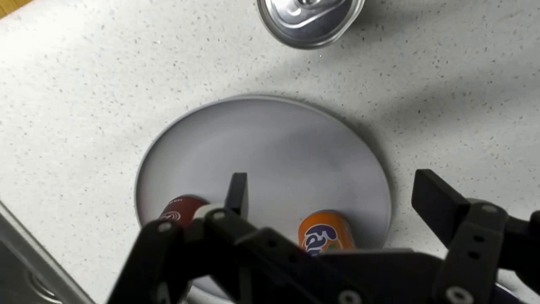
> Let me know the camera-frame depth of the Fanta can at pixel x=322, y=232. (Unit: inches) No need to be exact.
12 in
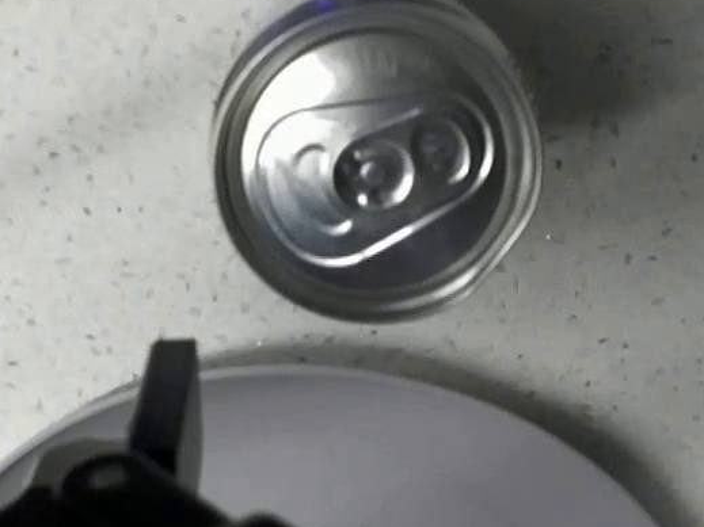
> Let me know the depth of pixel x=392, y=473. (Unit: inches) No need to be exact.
12 in
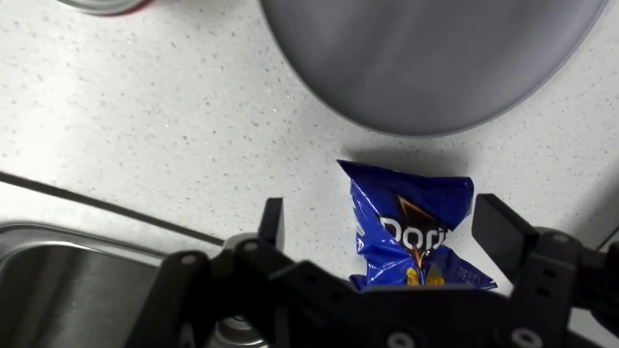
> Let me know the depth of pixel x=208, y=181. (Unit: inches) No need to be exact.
11 in
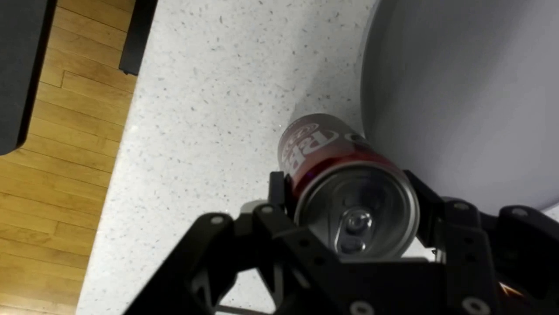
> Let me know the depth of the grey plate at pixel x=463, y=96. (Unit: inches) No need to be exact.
10 in
